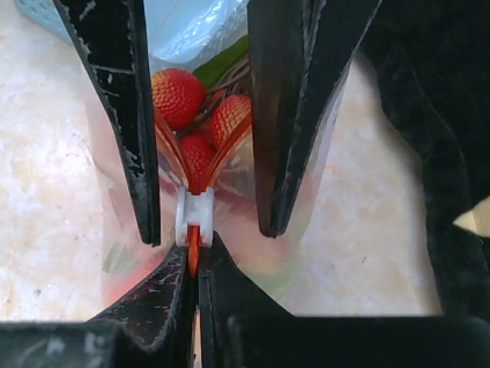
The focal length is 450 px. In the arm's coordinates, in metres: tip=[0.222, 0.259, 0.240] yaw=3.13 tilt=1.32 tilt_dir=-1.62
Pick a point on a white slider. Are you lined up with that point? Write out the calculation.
White slider: at (193, 216)
Spot straight below the gripper: (200, 238)
Error right in the image ≈ -0.006 m
Error up in the image ≈ -0.002 m
Image right, in the arm's axes = (cos(yaw), sin(yaw)) = (cos(3.13), sin(3.13)) = (-1.000, 0.012)
Image up, in the arm's axes = (-sin(yaw), cos(yaw)) = (-0.012, -1.000)
Move = error right × image right + error up × image up = -0.006 × (-1.000, 0.012) + (-0.002) × (-0.012, -1.000) = (0.006, 0.002) m
Goal = tip + move = (0.222, 0.259) + (0.006, 0.002) = (0.228, 0.261) m
Length of the move = √(0.006² + 0.002²) = 0.006 m
Lined up (within 0.02 m)? 0.006 < 0.02, so yes
